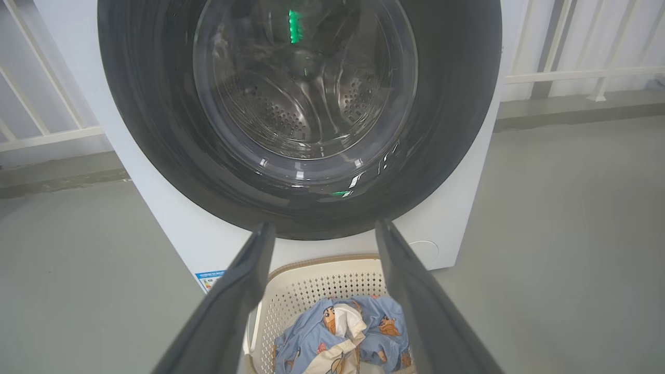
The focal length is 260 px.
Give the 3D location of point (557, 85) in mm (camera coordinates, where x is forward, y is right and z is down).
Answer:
(1337, 1227, -524)

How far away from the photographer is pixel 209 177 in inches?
14.72

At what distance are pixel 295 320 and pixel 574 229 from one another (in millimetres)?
768

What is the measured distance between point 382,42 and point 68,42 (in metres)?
0.379

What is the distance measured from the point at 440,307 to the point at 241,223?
0.394 m

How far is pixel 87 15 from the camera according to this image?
0.271 meters

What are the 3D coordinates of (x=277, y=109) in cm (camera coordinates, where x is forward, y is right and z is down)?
(40.1, -8.4, -11.2)

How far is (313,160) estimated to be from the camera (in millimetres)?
441

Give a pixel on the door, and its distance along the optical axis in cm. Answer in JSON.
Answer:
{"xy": [447, 130], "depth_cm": 35.9}

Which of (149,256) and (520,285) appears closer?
(520,285)

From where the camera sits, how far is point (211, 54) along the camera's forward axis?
32.4cm

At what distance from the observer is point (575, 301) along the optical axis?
51.3 centimetres

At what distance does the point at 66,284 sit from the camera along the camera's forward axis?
0.677m

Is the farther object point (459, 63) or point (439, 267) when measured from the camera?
point (439, 267)

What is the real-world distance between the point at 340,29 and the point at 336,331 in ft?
1.551

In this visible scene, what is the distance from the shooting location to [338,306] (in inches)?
18.74

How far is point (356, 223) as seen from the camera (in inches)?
16.93

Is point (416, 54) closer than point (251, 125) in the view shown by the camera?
Yes

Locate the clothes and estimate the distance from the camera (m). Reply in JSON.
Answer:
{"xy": [387, 317], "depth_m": 0.471}
